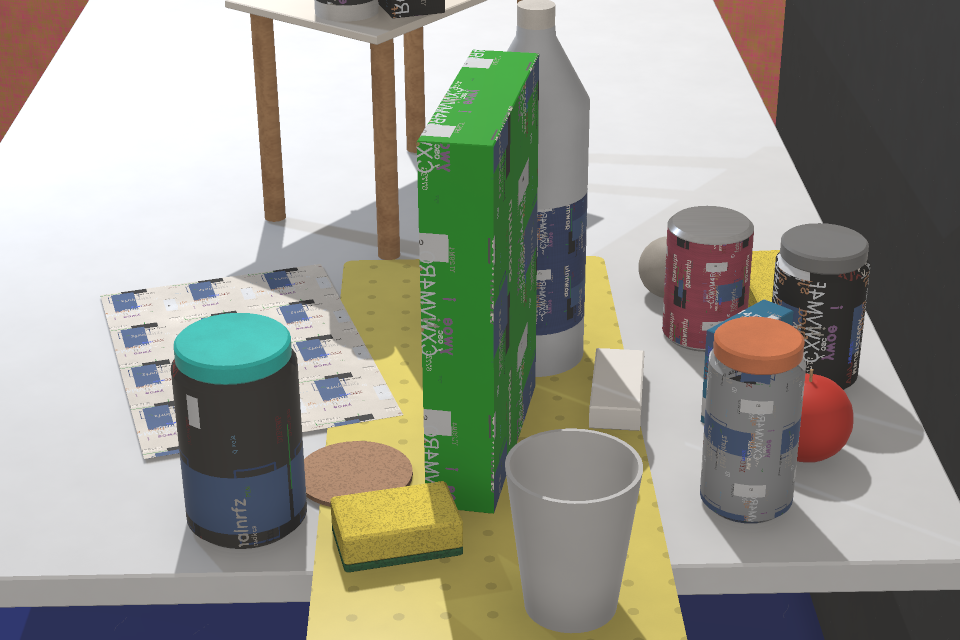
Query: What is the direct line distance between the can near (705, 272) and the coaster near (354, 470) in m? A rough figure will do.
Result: roughly 0.4 metres
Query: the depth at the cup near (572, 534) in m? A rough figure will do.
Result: roughly 1.1 metres
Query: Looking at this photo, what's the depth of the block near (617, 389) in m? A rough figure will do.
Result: roughly 1.4 metres
